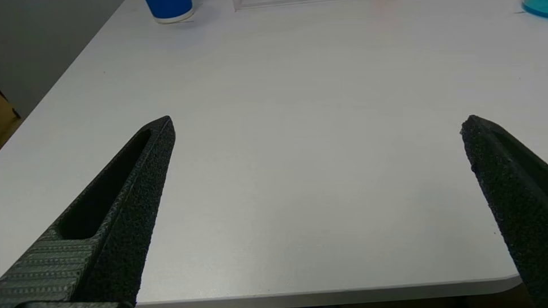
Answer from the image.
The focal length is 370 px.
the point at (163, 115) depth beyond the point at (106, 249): 29.0 cm
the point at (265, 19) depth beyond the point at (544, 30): 11.1 cm
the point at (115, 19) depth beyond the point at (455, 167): 29.7 cm
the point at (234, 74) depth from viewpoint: 40.5 cm
